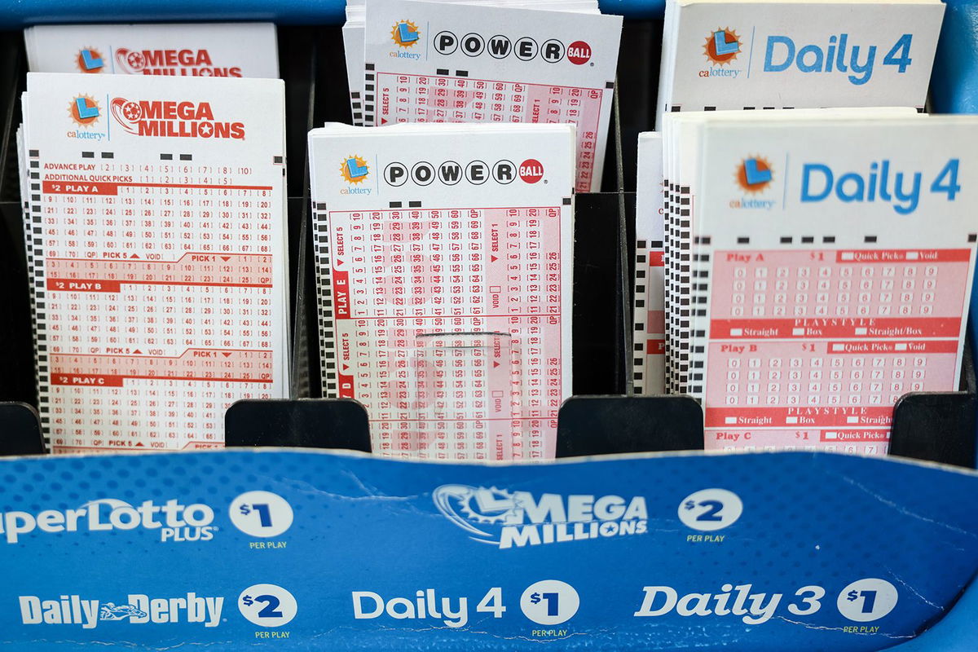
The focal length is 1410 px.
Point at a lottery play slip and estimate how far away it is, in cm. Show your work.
Location: (155, 255)
Edge pixels: (151, 449), (155, 79)
Apparent span = √((155 - 151)² + (449 - 79)²) = 370 px
Real span ≈ 12.2 cm
Distance from the camera = focal length × real span / apparent span = 1410 × 12.2 / 370 = 46.5 cm
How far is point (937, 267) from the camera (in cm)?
43.2
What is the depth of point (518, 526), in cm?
39.0
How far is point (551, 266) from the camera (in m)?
0.458
